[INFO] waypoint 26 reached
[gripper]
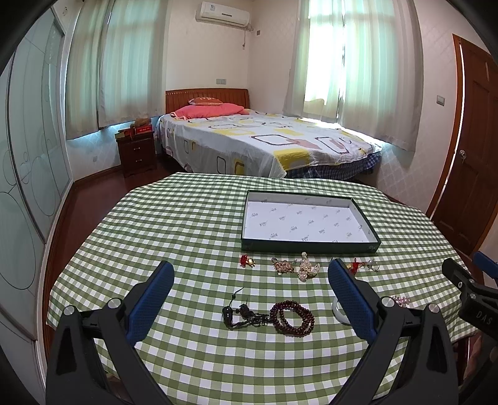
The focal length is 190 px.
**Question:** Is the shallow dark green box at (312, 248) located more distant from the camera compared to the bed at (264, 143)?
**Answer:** no

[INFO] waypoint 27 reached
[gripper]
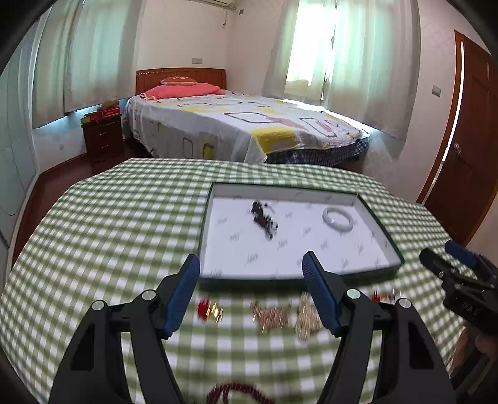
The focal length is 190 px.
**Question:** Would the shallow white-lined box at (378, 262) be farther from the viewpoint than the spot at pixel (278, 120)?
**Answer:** no

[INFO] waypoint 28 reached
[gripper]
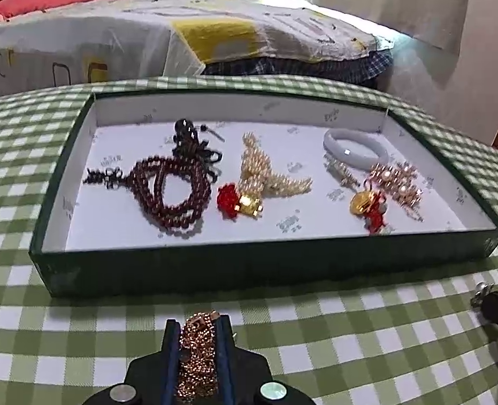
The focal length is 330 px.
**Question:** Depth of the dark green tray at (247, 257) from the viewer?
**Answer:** 15 centimetres or so.

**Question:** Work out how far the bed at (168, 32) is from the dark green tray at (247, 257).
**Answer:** Approximately 49 centimetres.

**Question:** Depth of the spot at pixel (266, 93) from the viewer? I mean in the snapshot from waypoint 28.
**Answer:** The depth is 33 centimetres.

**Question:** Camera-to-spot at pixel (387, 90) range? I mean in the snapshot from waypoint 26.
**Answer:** It's about 118 centimetres away.

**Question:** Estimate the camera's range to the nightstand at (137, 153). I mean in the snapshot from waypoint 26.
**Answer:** 186 centimetres, roughly.

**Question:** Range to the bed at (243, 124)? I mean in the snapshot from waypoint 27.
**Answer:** It's 64 centimetres away.

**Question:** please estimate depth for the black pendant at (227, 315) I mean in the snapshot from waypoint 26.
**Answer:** 27 centimetres from the camera.

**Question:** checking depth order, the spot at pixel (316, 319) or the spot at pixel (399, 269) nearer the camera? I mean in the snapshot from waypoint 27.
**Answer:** The spot at pixel (316, 319) is nearer.

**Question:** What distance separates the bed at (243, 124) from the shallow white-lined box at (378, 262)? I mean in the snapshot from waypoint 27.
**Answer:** roughly 60 centimetres

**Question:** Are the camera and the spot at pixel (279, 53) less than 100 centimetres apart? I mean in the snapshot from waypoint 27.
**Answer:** no

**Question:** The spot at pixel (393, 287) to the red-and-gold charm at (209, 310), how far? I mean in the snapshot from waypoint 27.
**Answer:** Best guess: 29 centimetres.

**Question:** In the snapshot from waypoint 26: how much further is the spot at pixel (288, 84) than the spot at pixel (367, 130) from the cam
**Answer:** By about 59 centimetres.

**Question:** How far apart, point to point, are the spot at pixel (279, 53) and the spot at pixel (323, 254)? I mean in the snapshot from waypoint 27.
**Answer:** Around 227 centimetres.

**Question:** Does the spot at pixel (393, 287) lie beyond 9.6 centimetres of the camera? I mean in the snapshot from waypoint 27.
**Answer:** yes

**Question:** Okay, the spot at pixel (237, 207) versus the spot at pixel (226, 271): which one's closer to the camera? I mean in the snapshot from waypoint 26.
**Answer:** The closer one is the spot at pixel (226, 271).

